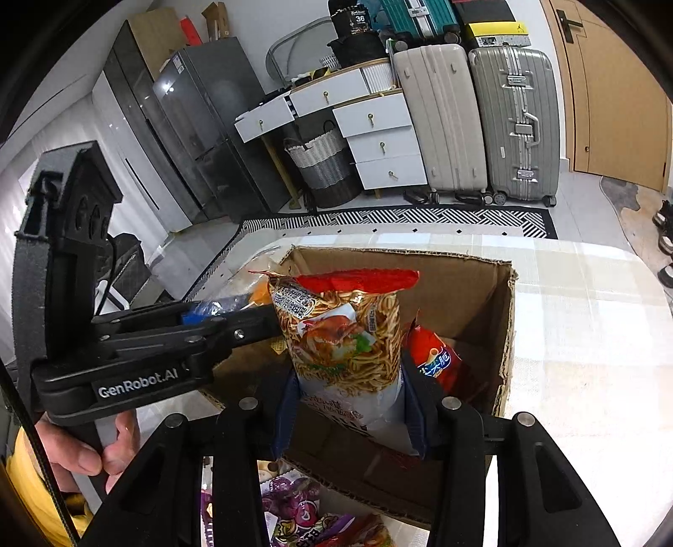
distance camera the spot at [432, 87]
86.5 centimetres
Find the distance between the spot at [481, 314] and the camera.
19.1 centimetres
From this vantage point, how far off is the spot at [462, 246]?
33.2 centimetres
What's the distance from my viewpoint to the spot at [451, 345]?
22.5 centimetres
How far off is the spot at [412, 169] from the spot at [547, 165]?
75.3 centimetres
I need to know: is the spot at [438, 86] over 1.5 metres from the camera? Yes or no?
no
